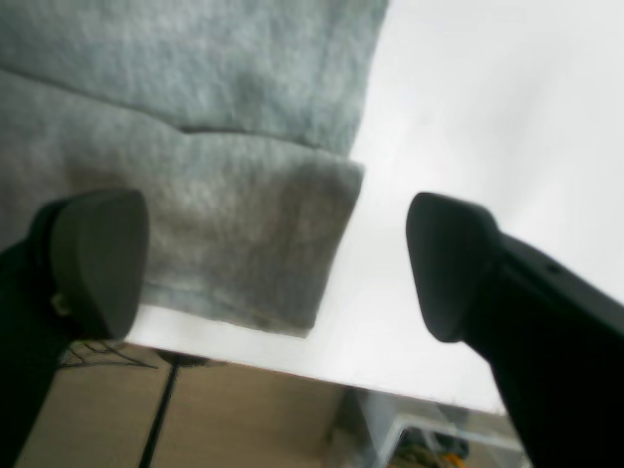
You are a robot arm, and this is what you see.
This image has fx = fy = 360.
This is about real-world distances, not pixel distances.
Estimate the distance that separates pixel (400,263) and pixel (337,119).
A string stretched from pixel (400,263) to pixel (337,119) would measure 7.4 centimetres.
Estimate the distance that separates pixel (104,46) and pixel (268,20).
A string stretched from pixel (104,46) to pixel (268,20) would measure 6.1 centimetres.
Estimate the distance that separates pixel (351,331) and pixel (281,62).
A string stretched from pixel (351,331) to pixel (281,62) would measure 12.7 centimetres.
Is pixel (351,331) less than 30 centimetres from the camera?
yes
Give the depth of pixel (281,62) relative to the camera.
The distance between the camera and pixel (281,62) comes out to 13.4 centimetres.
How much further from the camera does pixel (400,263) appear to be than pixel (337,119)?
Relative to the camera, pixel (400,263) is deeper than pixel (337,119) by 2.9 centimetres.
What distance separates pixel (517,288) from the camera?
In camera coordinates, pixel (517,288) has a depth of 6.6 centimetres.
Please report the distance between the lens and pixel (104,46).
The camera sees pixel (104,46) at a depth of 12.4 centimetres.
